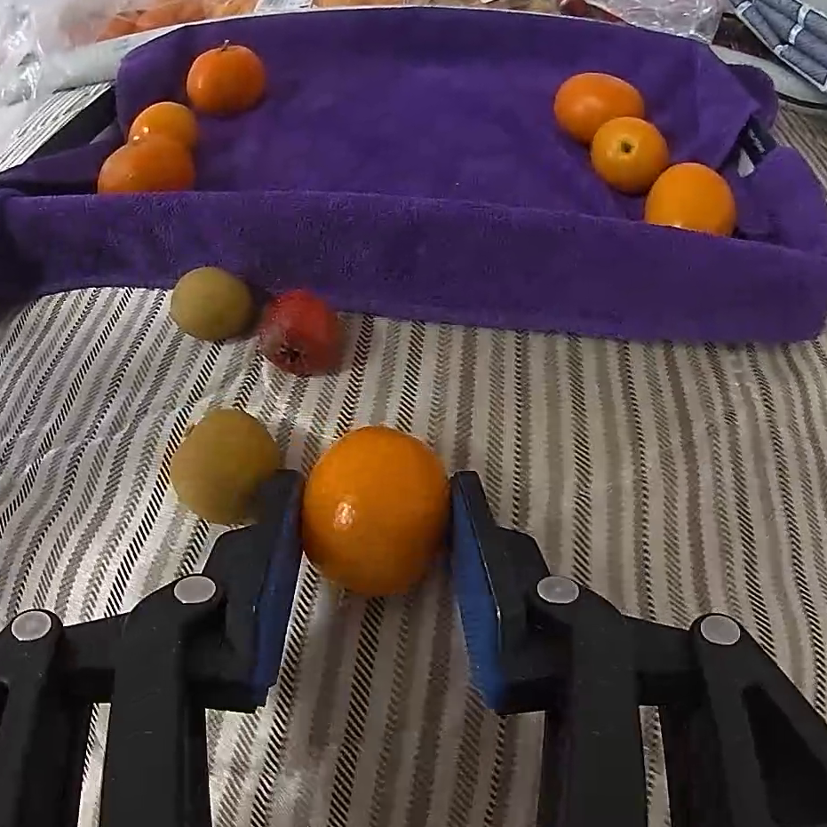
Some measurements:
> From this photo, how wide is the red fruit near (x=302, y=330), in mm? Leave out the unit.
25
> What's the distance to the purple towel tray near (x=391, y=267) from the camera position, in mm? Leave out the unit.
157
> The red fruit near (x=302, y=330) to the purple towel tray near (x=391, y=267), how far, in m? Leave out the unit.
0.032
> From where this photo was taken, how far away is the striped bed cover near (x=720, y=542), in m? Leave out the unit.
0.112
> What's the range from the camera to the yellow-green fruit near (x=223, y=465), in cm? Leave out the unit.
12.1
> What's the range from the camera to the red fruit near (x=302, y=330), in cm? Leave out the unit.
14.7
